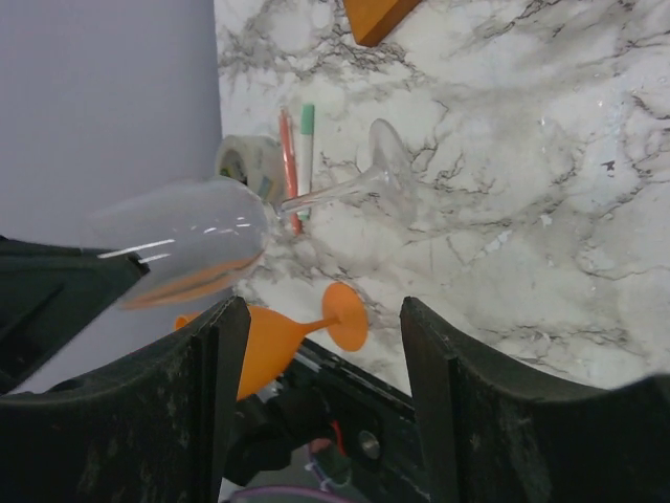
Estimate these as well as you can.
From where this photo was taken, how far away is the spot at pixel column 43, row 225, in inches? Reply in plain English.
Looking through the camera, the spot at pixel column 43, row 225 is about 20.8 inches away.

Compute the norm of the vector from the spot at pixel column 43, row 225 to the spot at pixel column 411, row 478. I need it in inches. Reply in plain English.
As the crow flies, the spot at pixel column 43, row 225 to the spot at pixel column 411, row 478 is 21.2 inches.

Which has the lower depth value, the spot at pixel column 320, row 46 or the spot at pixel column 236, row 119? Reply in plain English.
Checking the spot at pixel column 320, row 46 against the spot at pixel column 236, row 119, the one with less depth is the spot at pixel column 320, row 46.

